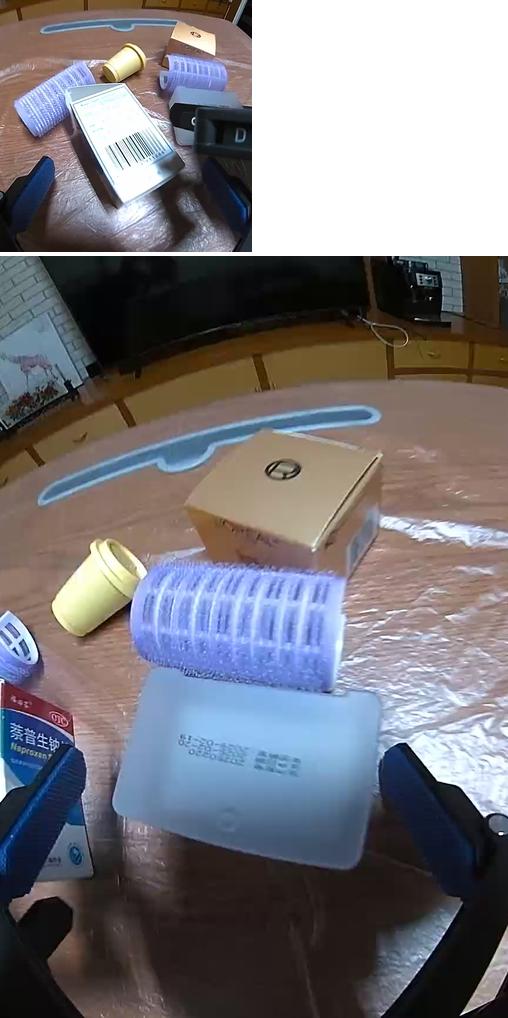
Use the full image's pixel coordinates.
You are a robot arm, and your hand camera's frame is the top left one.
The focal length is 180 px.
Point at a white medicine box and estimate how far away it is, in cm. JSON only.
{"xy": [125, 136], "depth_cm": 10.9}
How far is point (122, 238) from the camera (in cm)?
10.7
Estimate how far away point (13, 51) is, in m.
0.213
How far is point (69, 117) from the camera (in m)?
0.162
